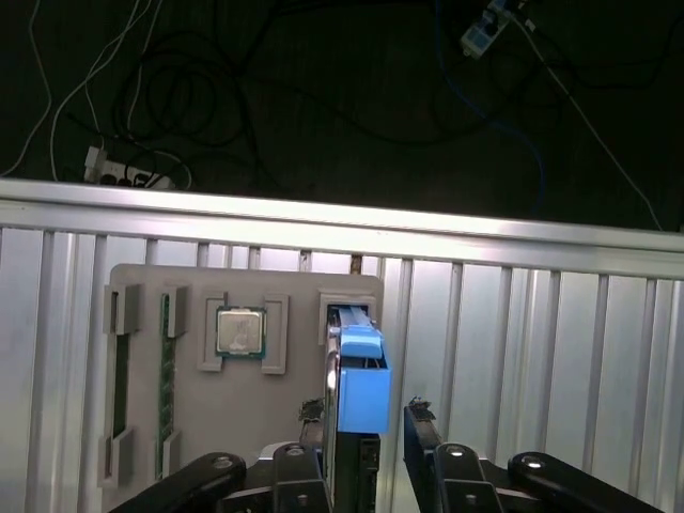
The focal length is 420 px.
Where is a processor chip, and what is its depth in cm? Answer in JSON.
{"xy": [242, 330], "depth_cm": 31.0}
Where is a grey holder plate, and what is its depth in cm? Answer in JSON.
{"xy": [288, 289], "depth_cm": 32.3}
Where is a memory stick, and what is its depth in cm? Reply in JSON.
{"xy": [168, 385], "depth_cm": 30.8}
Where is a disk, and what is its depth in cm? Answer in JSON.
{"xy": [357, 385], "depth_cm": 17.3}
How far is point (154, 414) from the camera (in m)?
0.322
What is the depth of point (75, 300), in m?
0.324
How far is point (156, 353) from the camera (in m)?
0.321
